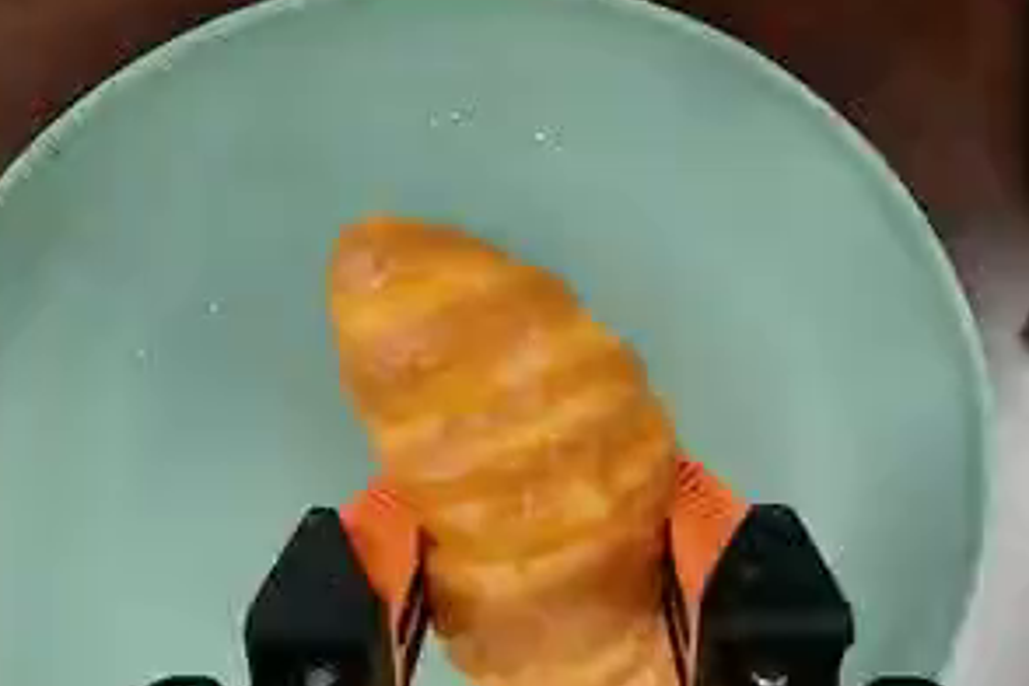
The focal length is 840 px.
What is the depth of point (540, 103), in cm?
18.3
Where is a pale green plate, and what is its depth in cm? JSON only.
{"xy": [113, 432], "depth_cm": 19.5}
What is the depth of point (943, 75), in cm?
20.1
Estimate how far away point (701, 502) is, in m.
0.165
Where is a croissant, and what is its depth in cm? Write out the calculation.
Pixel: (519, 432)
Edge pixels: (424, 527), (673, 434)
Apparent size = √((673 - 424)² + (527 - 434)²) = 266 px
True size ≈ 5.1 cm
Distance from the camera = focal length · true size / apparent size = 840 · 5.1 / 266 = 16.1 cm
